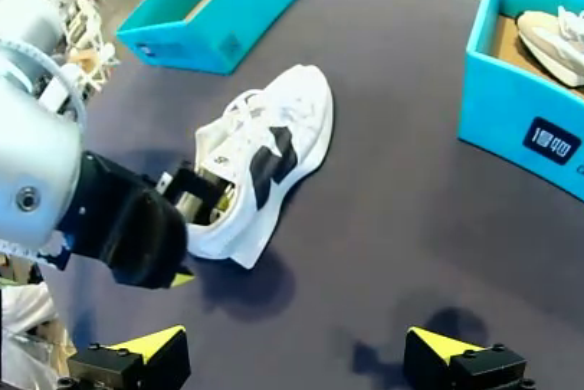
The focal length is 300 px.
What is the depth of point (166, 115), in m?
0.545
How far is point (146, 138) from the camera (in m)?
0.548
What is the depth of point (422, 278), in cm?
29.8
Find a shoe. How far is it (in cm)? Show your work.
Position in the image: (269, 141)
Edges: (203, 127), (292, 186)
Apparent size = √((292 - 203)² + (186 - 127)²) = 107 px
Real size ≈ 12.7 cm
Depth = focal length · real size / apparent size = 300 · 12.7 / 107 = 35.6 cm
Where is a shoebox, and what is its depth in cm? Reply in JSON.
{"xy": [209, 13], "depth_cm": 40.1}
